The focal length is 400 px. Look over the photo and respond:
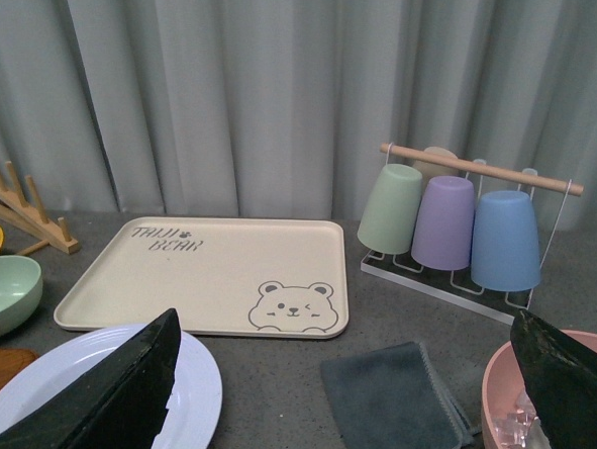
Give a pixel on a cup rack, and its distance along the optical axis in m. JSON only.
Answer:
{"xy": [440, 291], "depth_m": 0.542}

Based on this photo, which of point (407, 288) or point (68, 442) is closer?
point (68, 442)

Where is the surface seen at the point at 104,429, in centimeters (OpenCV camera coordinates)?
(-3.3, 3.5, 6.9)

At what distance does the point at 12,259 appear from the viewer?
0.543 meters

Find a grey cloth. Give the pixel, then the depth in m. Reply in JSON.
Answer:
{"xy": [391, 401], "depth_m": 0.394}

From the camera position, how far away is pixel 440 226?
1.602 ft

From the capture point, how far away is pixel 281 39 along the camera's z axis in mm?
585

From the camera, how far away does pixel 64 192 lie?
2.462 ft

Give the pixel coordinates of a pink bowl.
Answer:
(509, 407)

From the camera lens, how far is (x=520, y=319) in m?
0.096

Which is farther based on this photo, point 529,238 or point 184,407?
point 529,238

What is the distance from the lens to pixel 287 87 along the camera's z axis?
619 millimetres

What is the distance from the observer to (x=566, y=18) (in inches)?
22.37

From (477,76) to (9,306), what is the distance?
0.717m

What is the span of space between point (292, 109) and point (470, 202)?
0.308 meters

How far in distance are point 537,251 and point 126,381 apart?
49.5cm

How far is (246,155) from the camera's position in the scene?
27.48 inches

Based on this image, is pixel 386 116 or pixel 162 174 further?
pixel 162 174

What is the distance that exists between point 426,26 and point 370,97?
13.3 cm

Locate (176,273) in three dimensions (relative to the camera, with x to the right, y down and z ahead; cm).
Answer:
(-18.1, 7.3, 60.0)
